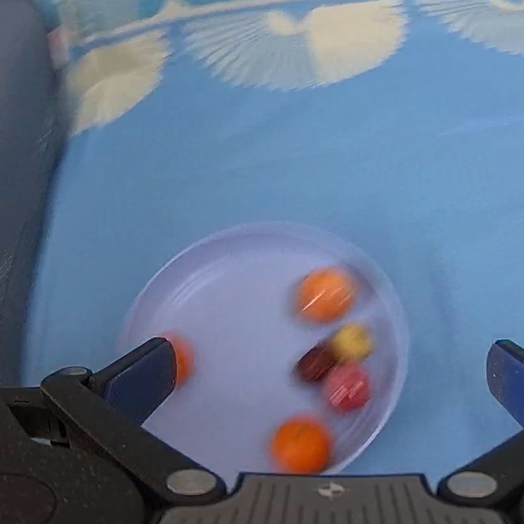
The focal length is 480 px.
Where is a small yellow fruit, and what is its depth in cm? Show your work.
Position in the image: (351, 340)
Endpoints: (334, 354), (368, 333)
Apparent size = √((368 - 334)² + (354 - 333)²) = 40 px
Real size ≈ 2.7 cm
Depth = focal length × real size / apparent size = 480 × 2.7 / 40 = 32.4 cm
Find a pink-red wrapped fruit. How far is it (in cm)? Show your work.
Position in the image: (348, 387)
Endpoints: (323, 395), (370, 381)
Apparent size = √((370 - 323)² + (395 - 381)²) = 49 px
Real size ≈ 3.1 cm
Depth = focal length × real size / apparent size = 480 × 3.1 / 49 = 30.4 cm
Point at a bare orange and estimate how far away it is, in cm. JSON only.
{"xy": [300, 443], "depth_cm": 26.4}
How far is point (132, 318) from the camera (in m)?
0.33
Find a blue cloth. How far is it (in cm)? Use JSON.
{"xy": [476, 210], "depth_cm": 39.5}
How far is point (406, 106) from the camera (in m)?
0.47
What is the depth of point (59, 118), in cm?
48.4
